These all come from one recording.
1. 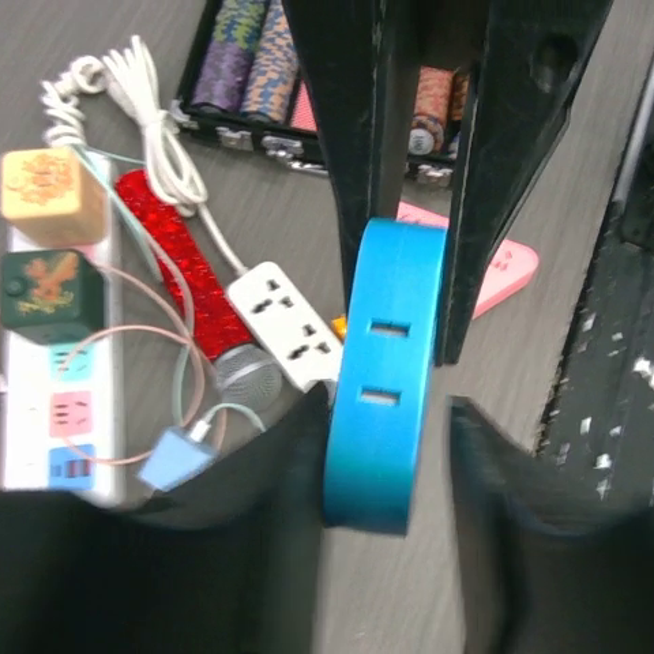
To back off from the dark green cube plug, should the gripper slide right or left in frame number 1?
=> right
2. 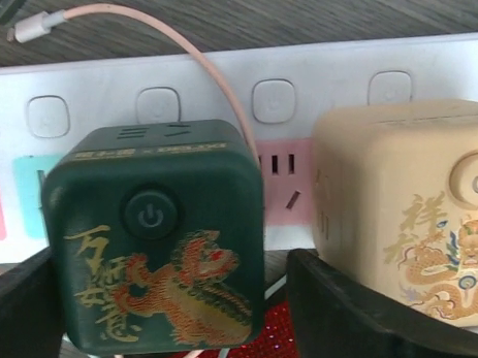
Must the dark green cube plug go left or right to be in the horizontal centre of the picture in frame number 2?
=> right
